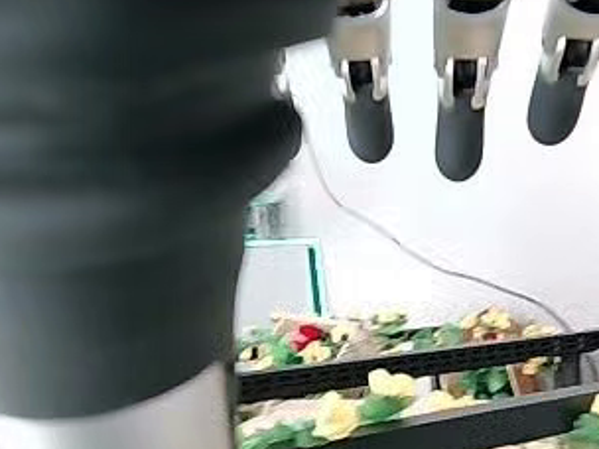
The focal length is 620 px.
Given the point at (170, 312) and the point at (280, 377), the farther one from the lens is the point at (280, 377).
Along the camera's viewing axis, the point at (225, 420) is three inches out.
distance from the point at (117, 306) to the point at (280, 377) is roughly twenty-six inches
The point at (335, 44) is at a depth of six inches.
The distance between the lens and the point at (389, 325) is forty-five inches.
